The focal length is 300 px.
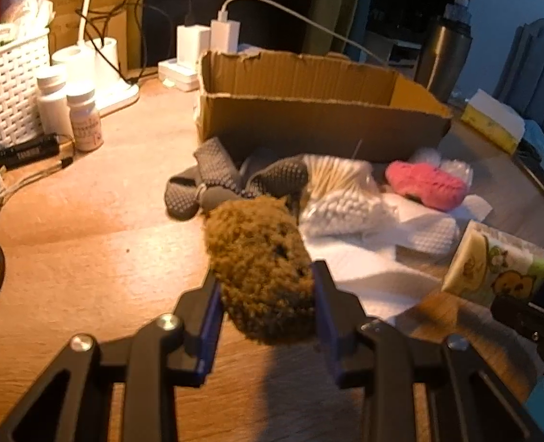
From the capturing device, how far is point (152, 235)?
192 millimetres

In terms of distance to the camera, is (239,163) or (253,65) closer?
(239,163)

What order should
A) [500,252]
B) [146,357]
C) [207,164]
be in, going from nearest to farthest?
1. [146,357]
2. [500,252]
3. [207,164]

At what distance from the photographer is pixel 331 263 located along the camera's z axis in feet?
0.592

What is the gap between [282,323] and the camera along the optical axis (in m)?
0.104

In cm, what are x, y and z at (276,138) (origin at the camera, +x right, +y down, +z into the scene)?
(0.4, -7.0, 24.3)

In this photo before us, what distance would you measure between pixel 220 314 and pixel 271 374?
2.69 inches

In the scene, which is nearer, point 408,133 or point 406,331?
point 406,331

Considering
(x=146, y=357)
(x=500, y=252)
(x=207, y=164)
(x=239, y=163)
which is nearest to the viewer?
(x=146, y=357)

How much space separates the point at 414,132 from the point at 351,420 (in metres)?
0.260

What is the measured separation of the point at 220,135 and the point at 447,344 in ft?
0.707

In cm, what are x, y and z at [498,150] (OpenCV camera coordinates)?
(39.2, -11.1, 38.5)

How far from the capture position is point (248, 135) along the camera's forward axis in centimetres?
23.6

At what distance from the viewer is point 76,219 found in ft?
0.610

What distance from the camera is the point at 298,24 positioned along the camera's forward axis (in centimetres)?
88.0

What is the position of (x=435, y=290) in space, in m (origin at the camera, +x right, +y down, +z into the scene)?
(0.123, 0.055, 0.193)

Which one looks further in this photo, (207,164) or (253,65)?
(253,65)

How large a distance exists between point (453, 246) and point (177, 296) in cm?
22.8

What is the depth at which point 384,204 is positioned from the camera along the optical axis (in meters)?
0.195

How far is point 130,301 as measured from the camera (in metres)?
0.156

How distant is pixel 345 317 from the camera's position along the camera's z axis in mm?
86

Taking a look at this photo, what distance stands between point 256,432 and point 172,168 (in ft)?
0.691

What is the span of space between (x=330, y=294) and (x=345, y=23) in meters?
1.105
